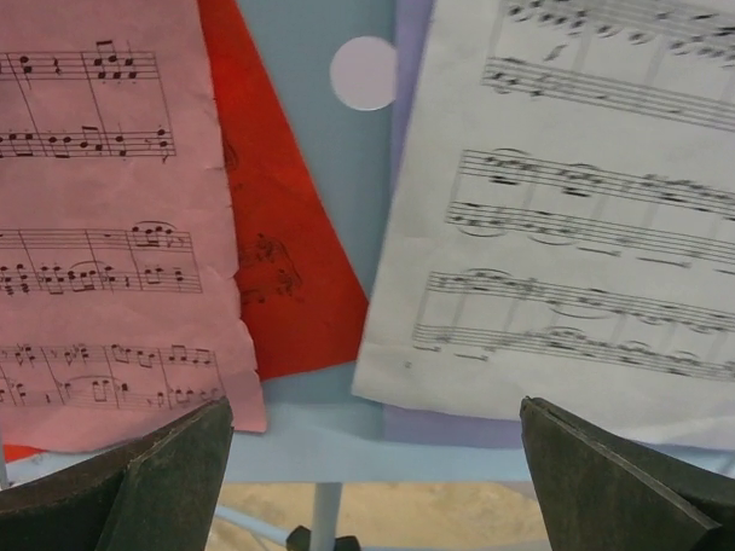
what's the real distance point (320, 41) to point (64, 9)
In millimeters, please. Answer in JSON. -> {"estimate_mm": 64}
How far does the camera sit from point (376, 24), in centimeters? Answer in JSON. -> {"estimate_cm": 13.7}
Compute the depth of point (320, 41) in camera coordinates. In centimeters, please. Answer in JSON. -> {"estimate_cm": 14.0}
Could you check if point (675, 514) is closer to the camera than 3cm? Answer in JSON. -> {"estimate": false}
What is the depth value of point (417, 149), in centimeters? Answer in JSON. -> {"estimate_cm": 14.8}
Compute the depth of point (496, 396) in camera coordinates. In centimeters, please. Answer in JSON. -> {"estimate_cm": 19.5}
